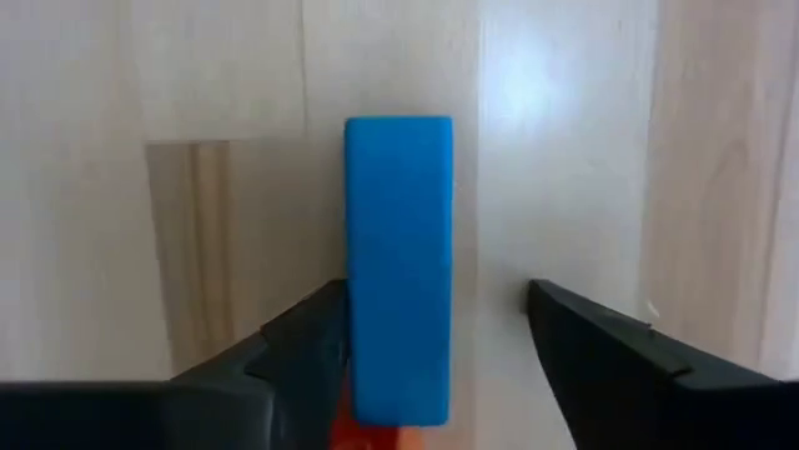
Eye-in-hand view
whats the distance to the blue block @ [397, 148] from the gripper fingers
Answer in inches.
roughly 1.7 in
